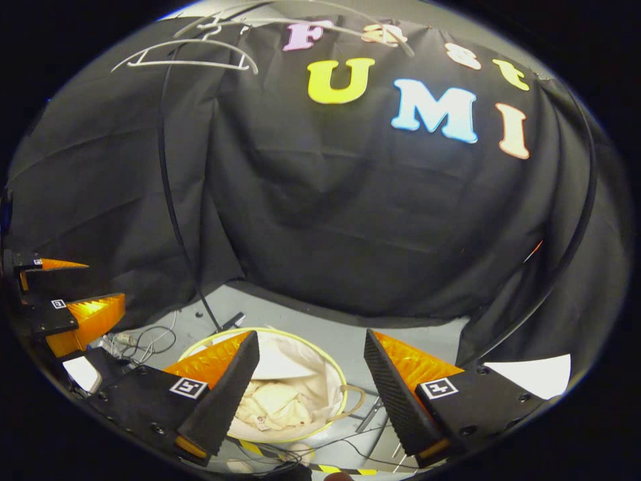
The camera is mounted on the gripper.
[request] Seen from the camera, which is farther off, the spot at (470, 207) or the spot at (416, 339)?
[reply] spot at (416, 339)
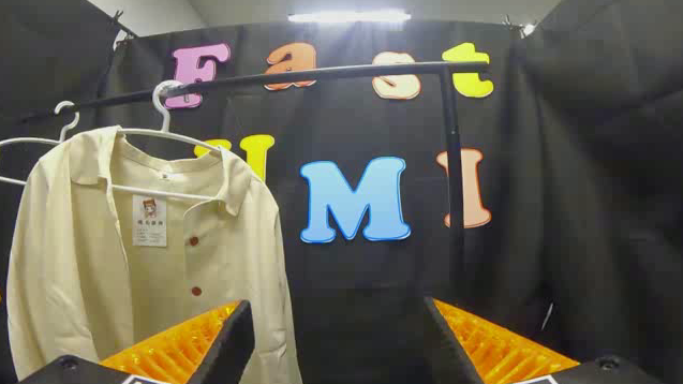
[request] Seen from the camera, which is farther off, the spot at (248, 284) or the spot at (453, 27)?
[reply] spot at (453, 27)
